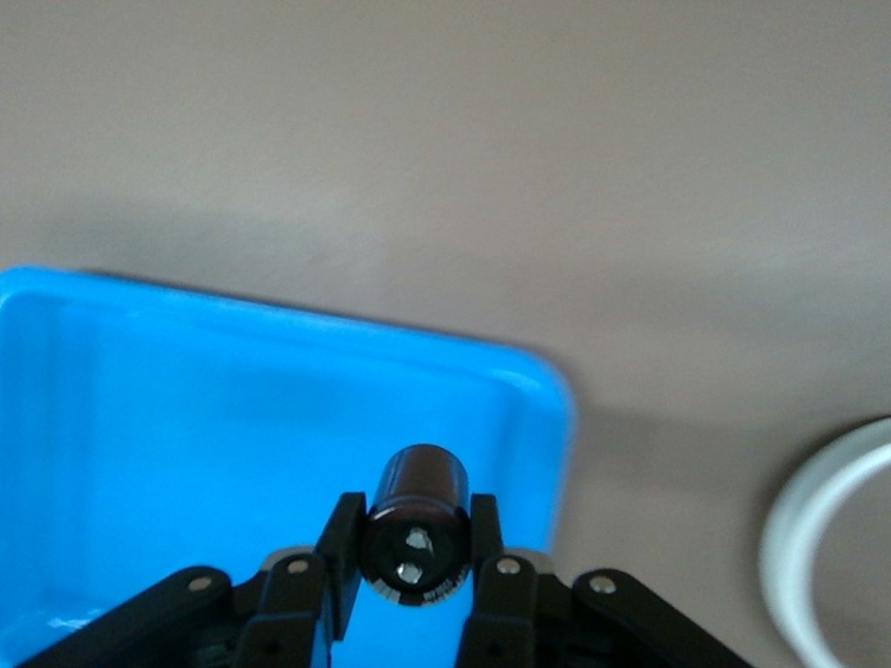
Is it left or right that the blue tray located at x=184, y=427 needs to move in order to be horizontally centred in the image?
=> Right
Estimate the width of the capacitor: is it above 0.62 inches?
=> Yes
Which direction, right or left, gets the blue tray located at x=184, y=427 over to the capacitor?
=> Right
